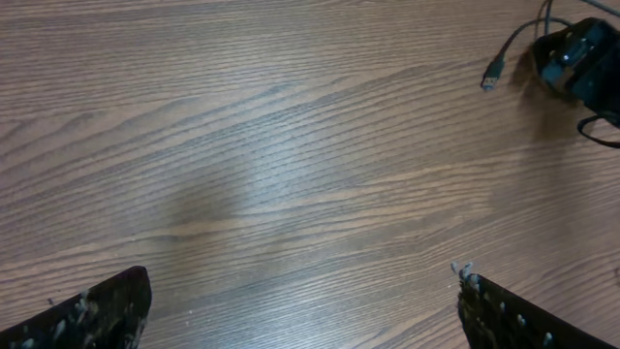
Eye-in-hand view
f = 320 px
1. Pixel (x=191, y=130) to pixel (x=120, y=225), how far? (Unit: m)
0.110 m
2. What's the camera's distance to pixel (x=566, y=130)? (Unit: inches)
16.4 in
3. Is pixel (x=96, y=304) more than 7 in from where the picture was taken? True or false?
false
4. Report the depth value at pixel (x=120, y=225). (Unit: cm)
29.1 cm
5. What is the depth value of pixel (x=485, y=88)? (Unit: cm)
38.9 cm
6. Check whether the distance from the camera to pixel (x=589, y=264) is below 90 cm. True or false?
true
